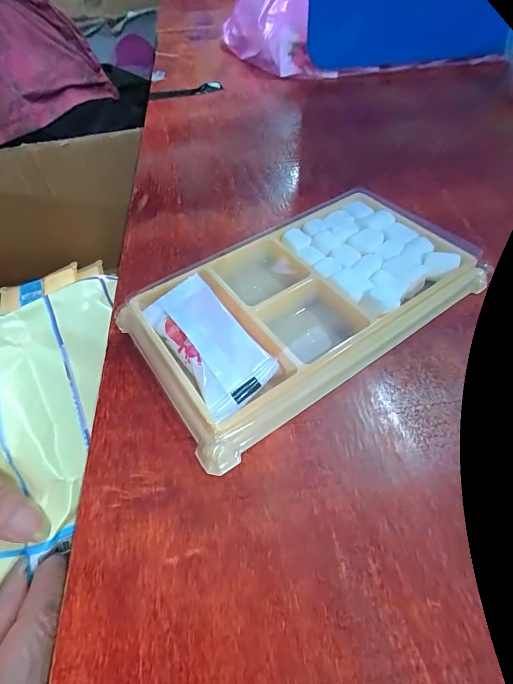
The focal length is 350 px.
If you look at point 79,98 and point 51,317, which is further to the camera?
point 79,98

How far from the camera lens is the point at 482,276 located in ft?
0.47

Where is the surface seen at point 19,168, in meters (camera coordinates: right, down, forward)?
(-0.376, -0.276, 0.563)

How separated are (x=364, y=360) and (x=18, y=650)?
16.6 cm

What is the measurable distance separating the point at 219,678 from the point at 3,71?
791 millimetres

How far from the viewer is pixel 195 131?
0.866 feet

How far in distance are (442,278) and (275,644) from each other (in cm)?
13.3

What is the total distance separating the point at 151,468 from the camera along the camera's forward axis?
0.367 ft

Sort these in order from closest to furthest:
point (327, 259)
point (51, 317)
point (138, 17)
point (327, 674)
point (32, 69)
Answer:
1. point (327, 674)
2. point (327, 259)
3. point (51, 317)
4. point (32, 69)
5. point (138, 17)

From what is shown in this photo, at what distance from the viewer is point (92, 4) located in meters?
1.11

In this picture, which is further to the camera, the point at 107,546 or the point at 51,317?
the point at 51,317

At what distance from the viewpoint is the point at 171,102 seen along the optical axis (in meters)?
0.30

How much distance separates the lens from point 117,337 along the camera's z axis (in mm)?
145

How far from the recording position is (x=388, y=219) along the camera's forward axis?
0.532ft

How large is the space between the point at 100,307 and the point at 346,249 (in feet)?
0.61

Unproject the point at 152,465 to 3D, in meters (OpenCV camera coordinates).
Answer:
(-0.033, 0.039, 0.113)

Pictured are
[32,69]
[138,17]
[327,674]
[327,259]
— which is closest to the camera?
[327,674]

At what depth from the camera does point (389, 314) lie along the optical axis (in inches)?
5.10

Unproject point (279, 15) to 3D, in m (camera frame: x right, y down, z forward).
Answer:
(0.022, -0.306, 0.333)

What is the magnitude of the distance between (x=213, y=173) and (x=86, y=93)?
596mm

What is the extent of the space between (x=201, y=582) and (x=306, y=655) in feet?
0.10

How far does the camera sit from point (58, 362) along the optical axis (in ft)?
0.74

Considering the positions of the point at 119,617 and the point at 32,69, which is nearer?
the point at 119,617
